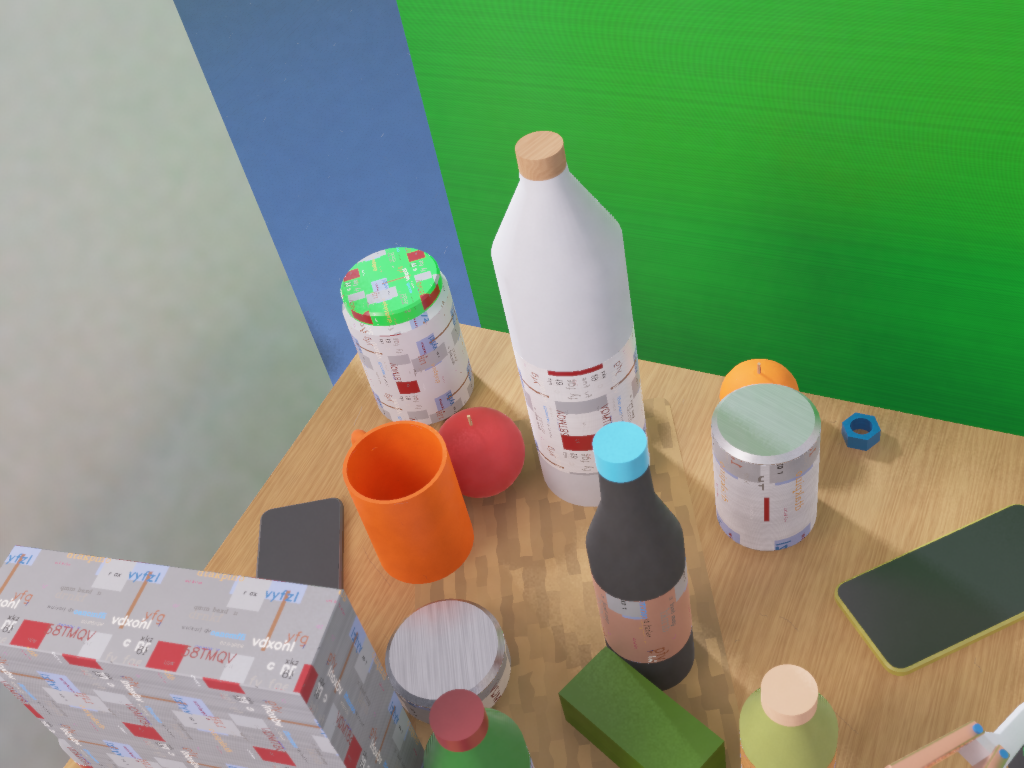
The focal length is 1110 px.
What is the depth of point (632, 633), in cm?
70.8
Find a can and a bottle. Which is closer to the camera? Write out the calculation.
Can: pixel (447, 655), depth ≈ 76.7 cm
Bottle: pixel (639, 562), depth ≈ 65.6 cm
Comparison: 65.6 < 76.7
Closer to the camera: bottle
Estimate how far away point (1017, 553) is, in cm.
77.8
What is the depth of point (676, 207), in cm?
104.6
